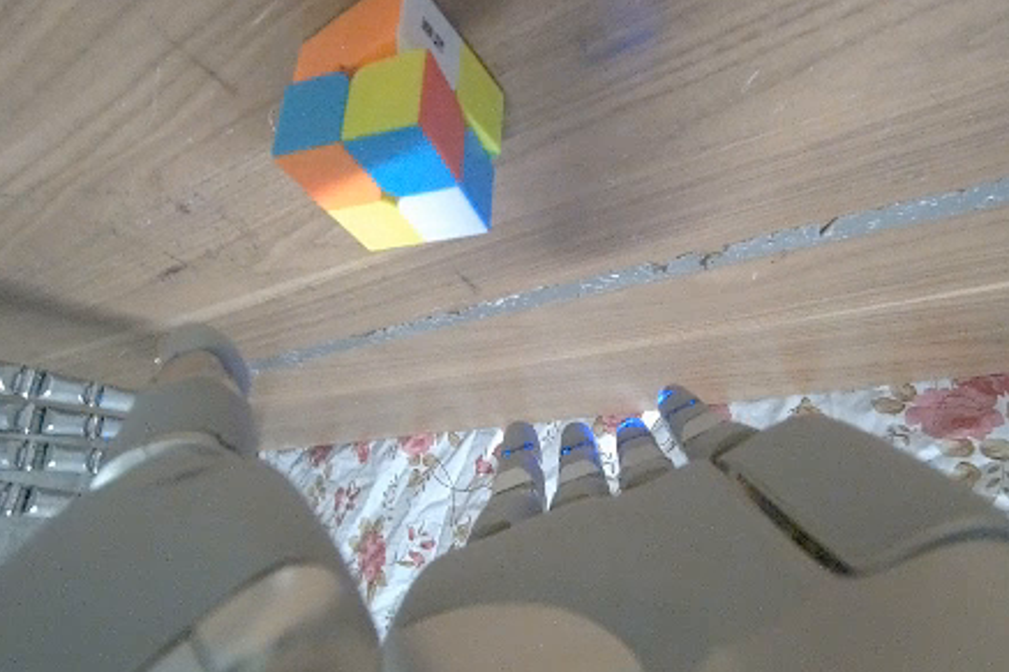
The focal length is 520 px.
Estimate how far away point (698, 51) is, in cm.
16.8
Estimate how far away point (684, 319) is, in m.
0.345
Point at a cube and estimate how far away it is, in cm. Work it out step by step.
Position in the image: (405, 116)
Edges: (342, 138), (459, 111)
Size in the image = √((459 − 342)² + (138 − 111)²) = 120 px
True size ≈ 3.4 cm
Depth = focal length × true size / size in the image = 520 × 3.4 / 120 = 14.7 cm
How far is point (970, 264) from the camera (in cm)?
27.5
